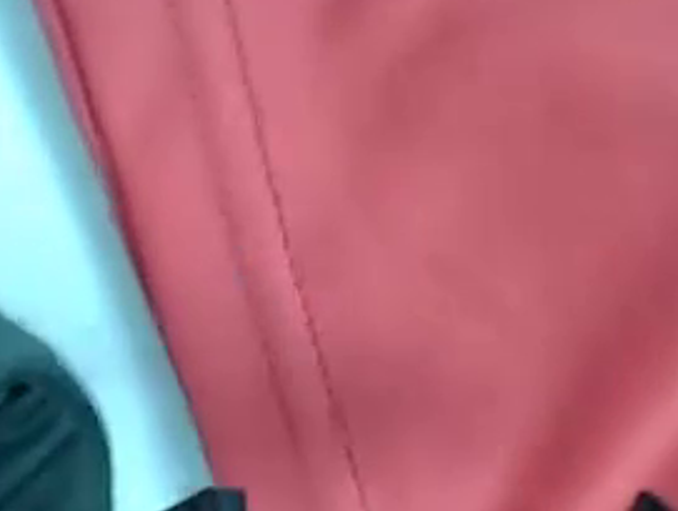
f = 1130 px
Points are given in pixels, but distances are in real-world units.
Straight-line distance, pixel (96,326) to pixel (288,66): 42 mm.
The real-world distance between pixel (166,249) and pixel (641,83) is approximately 57 mm.
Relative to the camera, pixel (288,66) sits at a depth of 128 mm.
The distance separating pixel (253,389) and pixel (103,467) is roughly 22 mm.
